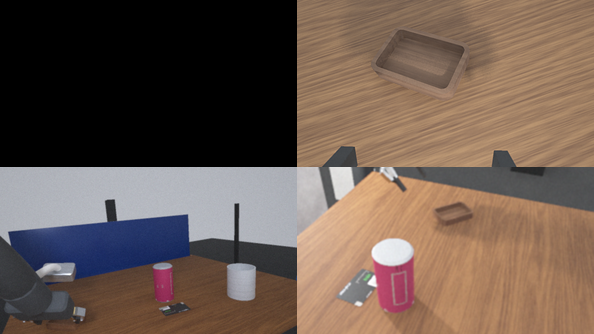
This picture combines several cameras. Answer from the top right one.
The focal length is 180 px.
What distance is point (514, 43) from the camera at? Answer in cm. Point (514, 43) sits about 21.6cm away.
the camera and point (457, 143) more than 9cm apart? yes
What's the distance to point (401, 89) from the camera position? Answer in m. It's roughly 0.202m from the lens.
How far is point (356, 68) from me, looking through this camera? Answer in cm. About 22.2cm.
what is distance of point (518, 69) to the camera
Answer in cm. Close to 20.0cm.
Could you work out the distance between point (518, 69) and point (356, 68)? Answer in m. It's about 0.188m.
